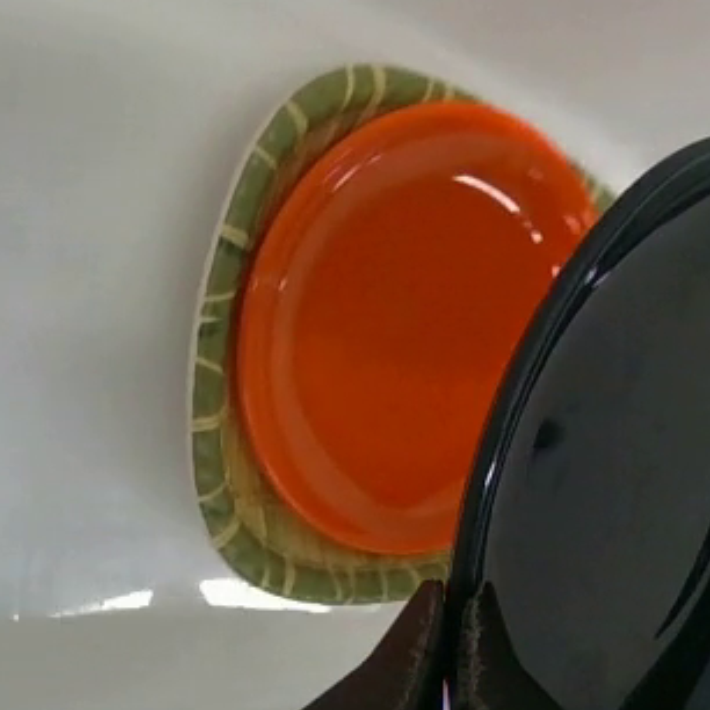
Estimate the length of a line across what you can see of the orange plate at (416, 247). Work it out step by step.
Physical span ≈ 13.9 cm
Opposite edges: (301, 514), (482, 105)
Span in pixels = √((482 - 301)² + (514 - 105)²) = 447 px
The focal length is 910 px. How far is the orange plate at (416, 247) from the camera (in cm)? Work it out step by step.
Distance from the camera = focal length · physical span / span in pixels = 910 · 13.9 / 447 = 28.3 cm
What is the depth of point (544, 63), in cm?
34.2
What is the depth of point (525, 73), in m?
0.333
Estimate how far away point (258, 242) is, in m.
0.247
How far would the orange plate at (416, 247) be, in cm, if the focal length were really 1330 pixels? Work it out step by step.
Distance from the camera = focal length · physical span / span in pixels = 1330 · 13.9 / 447 = 41.4 cm
